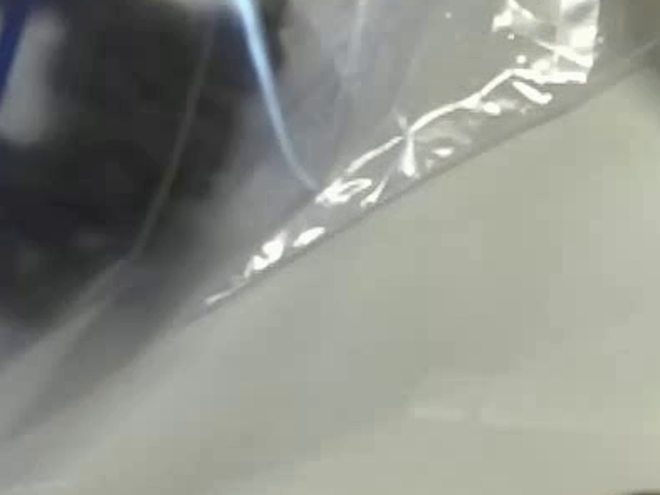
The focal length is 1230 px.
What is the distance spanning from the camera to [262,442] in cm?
26.2

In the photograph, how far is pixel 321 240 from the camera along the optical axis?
0.273 m

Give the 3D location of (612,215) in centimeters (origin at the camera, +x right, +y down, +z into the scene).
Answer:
(7.7, -0.9, 33.5)

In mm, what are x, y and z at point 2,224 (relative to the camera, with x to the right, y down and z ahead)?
(-34, -2, 147)

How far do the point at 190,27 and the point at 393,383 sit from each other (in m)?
0.146

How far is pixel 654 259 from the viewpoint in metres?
0.346

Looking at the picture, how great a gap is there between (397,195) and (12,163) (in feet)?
0.490

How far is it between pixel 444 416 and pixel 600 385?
0.059m

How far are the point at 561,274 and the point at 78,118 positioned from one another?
0.196 metres

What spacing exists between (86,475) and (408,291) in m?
0.085

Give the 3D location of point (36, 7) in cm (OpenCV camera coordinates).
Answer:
(-3.0, -2.5, 14.2)

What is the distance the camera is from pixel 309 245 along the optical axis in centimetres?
27.1

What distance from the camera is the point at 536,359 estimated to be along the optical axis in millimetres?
314

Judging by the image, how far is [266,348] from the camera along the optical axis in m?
0.263

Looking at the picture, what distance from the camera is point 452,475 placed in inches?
11.57

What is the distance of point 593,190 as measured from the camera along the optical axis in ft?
1.082

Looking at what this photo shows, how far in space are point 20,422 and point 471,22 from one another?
0.139 metres

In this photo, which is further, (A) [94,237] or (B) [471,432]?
(B) [471,432]

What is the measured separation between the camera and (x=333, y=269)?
27.5cm
